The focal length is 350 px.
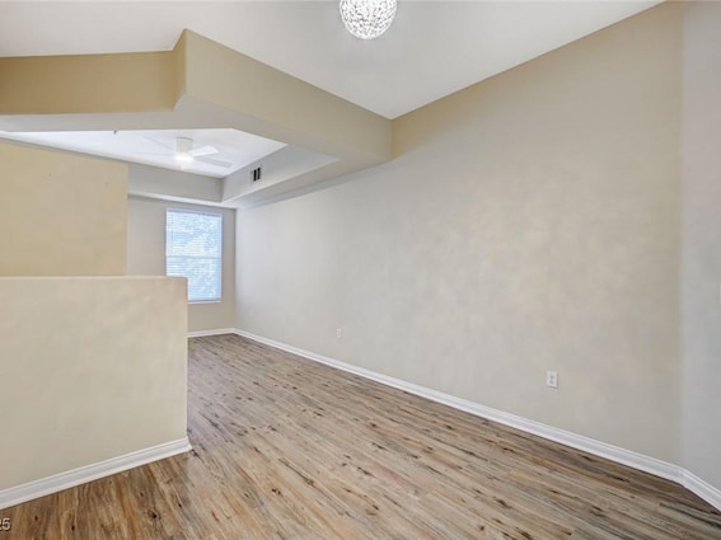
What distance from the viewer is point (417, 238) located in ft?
12.3

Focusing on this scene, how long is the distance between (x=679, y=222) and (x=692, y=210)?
94 millimetres

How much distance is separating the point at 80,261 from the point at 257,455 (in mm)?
1945

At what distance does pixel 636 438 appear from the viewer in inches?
94.1

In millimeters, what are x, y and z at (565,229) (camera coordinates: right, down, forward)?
(1532, -306, 2712)

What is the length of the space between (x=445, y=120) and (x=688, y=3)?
5.65ft

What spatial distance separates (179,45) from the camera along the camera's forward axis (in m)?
2.51

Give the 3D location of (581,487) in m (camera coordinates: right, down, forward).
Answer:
(1.32, 1.30, 2.16)

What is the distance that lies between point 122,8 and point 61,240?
163cm

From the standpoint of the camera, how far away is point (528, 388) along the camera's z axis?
115 inches

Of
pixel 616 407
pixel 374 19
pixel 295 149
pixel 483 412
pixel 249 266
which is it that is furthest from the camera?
pixel 249 266

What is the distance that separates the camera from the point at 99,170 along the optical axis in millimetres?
2652

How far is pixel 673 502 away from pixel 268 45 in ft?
12.8

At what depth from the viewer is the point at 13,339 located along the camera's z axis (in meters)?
1.86

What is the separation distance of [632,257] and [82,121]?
4.24 metres

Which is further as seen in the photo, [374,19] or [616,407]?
[616,407]

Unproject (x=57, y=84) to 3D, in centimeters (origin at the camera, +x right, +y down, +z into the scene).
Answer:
(-232, -142, 260)

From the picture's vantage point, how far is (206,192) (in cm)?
631

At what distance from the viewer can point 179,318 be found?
2492mm

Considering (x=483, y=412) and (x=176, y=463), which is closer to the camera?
(x=176, y=463)

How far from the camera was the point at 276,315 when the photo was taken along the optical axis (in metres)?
5.89

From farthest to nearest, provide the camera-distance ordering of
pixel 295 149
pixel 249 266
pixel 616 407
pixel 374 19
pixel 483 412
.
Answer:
pixel 249 266, pixel 295 149, pixel 483 412, pixel 616 407, pixel 374 19

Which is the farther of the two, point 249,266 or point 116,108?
point 249,266
